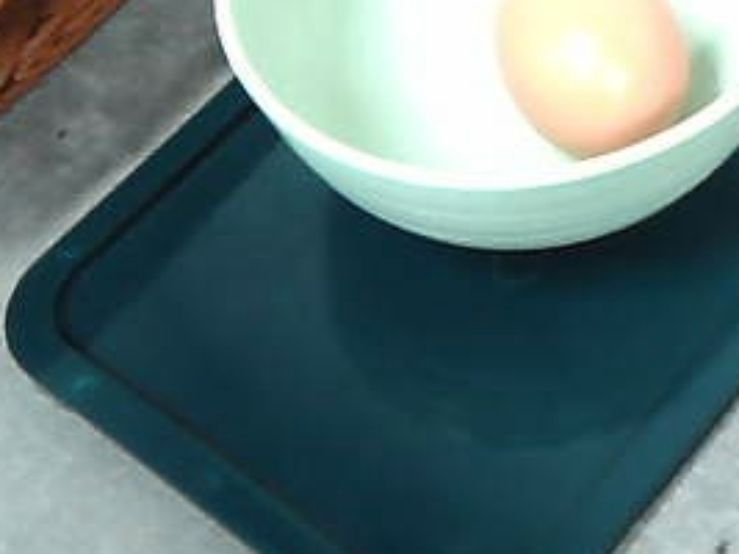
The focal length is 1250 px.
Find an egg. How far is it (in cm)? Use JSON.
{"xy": [590, 48], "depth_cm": 28.2}
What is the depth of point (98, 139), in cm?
34.8
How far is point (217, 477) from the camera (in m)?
0.284
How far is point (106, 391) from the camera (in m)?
0.300
